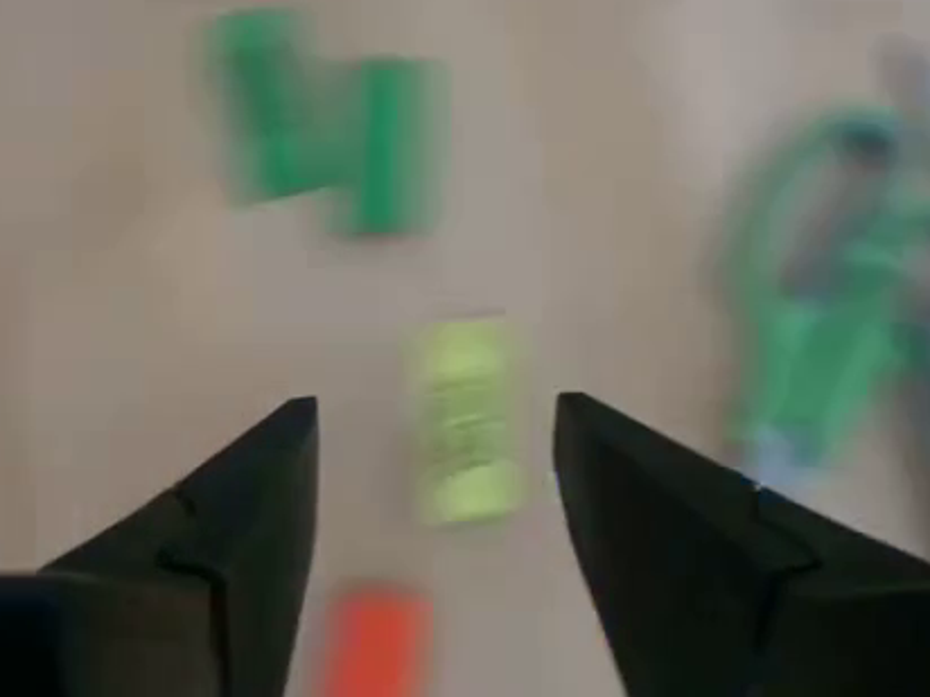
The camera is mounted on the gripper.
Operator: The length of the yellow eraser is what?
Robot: about 5.2 centimetres
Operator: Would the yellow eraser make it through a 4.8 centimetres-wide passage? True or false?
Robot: true
